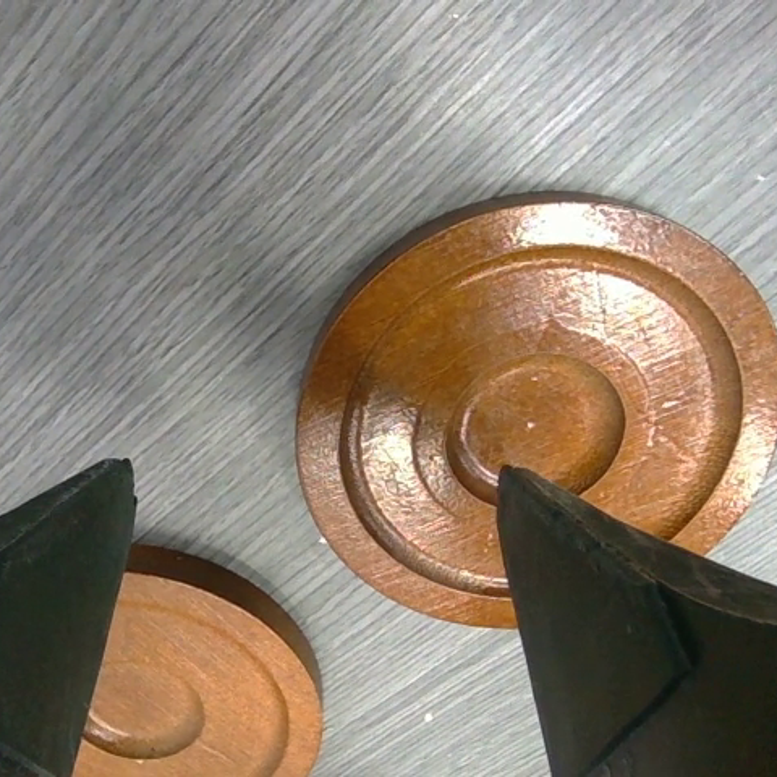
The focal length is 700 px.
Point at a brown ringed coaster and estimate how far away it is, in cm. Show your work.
Location: (546, 340)
Endpoints: (303, 486), (767, 311)
Span in pixels = √((767 - 303)² + (486 - 311)²) = 496 px
True span ≈ 10.6 cm
Distance = focal length × true span / span in pixels = 700 × 10.6 / 496 = 15.0 cm
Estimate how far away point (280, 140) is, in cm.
14.1
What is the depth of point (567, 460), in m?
0.167
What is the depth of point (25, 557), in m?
0.097
